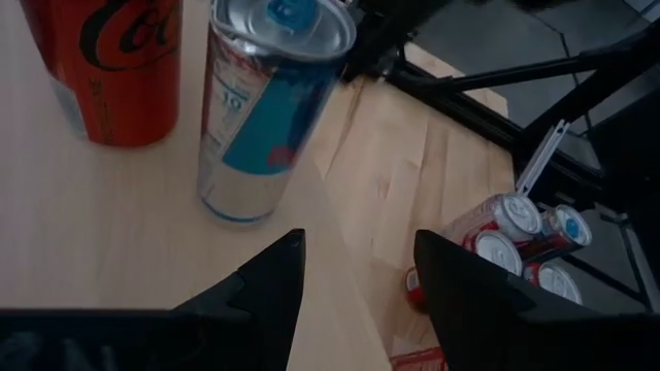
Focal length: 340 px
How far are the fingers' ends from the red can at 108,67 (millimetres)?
143 mm
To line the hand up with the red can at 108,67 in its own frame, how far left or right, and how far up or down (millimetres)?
114 mm to the left, then 56 mm up
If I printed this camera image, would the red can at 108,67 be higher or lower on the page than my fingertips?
higher
